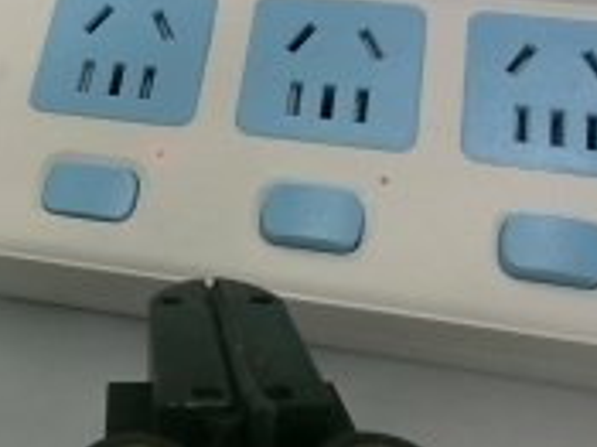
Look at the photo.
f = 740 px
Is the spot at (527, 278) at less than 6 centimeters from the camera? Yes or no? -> No.
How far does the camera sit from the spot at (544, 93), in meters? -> 0.155 meters.
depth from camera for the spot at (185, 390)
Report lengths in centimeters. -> 8.0 centimeters.
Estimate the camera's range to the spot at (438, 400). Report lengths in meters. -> 0.160 meters.
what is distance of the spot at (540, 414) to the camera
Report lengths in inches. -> 6.3 inches.
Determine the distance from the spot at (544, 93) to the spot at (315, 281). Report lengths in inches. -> 2.3 inches.
